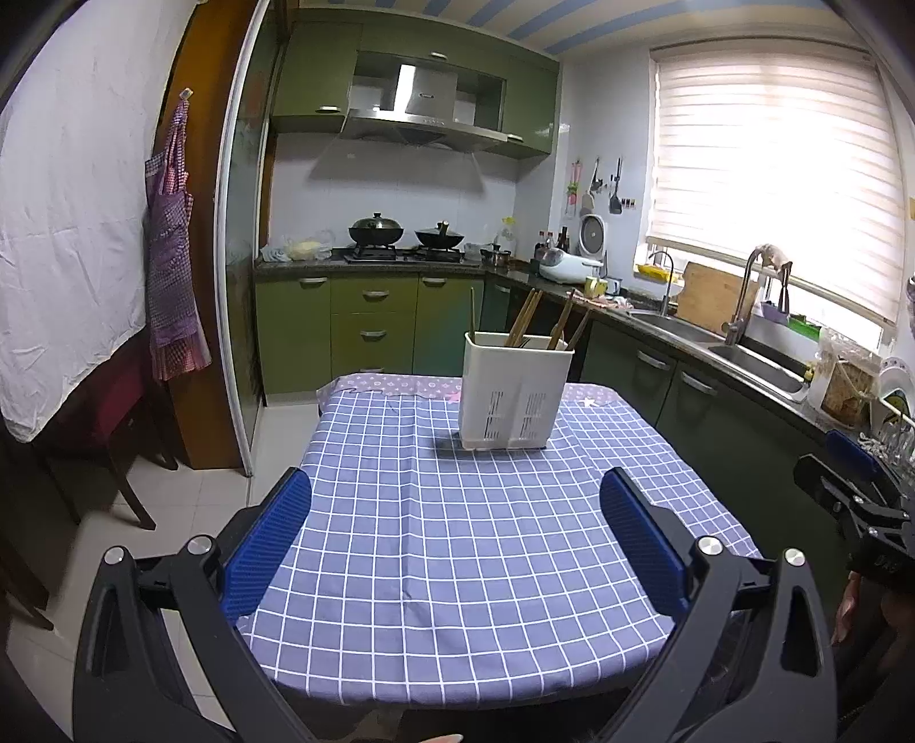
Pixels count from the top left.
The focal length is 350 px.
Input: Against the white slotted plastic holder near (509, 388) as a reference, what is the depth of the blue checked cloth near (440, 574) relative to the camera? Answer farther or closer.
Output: Closer.
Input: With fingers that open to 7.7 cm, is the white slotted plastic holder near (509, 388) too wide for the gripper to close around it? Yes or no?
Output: Yes.
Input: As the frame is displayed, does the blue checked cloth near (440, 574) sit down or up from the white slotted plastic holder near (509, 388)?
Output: Down.
